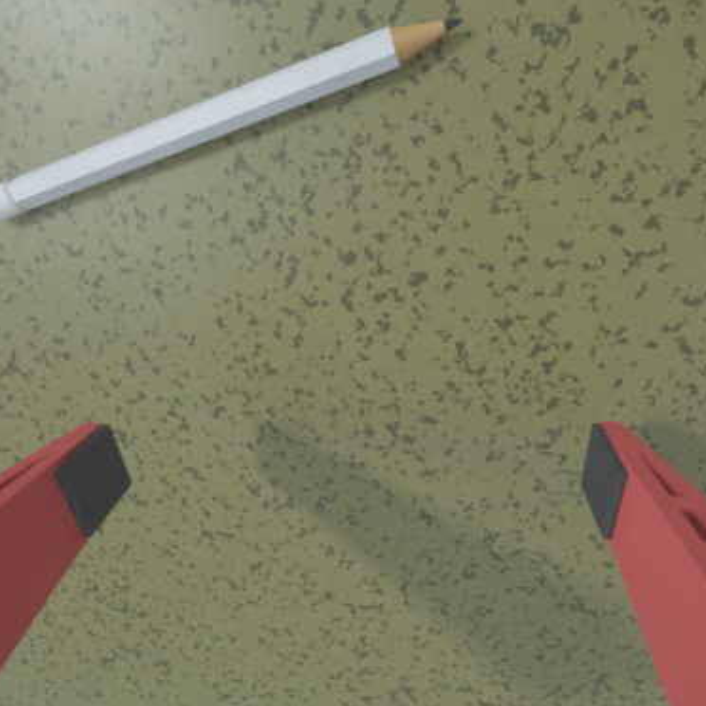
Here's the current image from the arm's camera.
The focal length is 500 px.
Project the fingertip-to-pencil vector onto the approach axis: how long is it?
Approximately 3.0 centimetres.

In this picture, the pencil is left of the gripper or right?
Left.

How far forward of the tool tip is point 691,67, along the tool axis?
Approximately 2.8 centimetres.

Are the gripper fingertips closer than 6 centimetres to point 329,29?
Nope.

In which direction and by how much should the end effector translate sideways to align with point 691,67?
6.8 centimetres to the right.

